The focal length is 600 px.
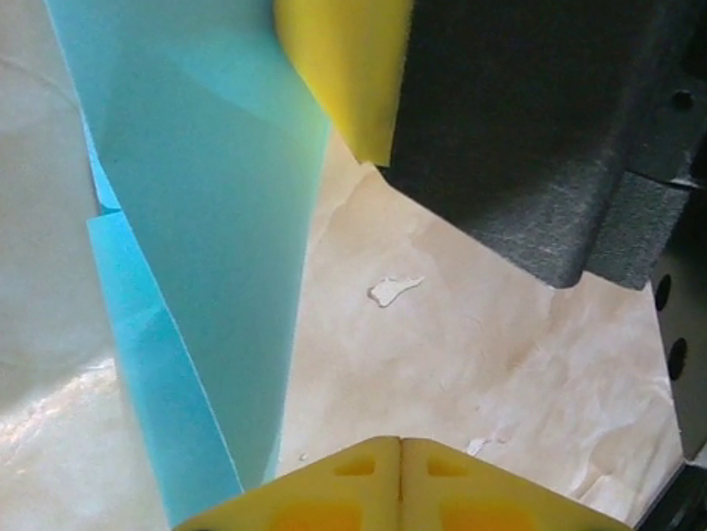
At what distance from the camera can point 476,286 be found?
166mm

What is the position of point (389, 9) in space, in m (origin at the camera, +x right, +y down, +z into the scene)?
(0.005, -0.034, 0.077)

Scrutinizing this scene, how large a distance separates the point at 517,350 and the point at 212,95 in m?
0.126

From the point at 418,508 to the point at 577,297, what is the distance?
0.151 metres

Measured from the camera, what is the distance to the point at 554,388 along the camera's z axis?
210 mm

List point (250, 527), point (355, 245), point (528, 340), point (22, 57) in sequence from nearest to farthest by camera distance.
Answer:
point (250, 527) < point (22, 57) < point (355, 245) < point (528, 340)

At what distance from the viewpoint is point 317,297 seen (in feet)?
0.438

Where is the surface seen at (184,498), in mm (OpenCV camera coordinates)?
(-34, 48, 126)

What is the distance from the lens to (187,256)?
0.367ft

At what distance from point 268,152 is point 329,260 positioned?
29 millimetres

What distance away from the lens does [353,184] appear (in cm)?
13.1

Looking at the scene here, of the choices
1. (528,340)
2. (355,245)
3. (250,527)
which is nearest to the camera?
(250,527)

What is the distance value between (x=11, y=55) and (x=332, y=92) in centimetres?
4.6

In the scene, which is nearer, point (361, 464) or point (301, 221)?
point (361, 464)

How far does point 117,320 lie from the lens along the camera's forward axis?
0.108m

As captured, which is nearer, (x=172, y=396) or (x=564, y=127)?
(x=564, y=127)

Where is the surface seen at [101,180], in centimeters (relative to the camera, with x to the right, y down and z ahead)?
(-4.1, -1.4, 9.9)

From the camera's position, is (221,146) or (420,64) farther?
(221,146)

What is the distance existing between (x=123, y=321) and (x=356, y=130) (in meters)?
0.054

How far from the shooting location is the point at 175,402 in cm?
11.8

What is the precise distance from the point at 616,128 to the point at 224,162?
0.068 meters

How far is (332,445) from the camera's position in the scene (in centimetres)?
14.9

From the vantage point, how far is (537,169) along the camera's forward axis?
81mm
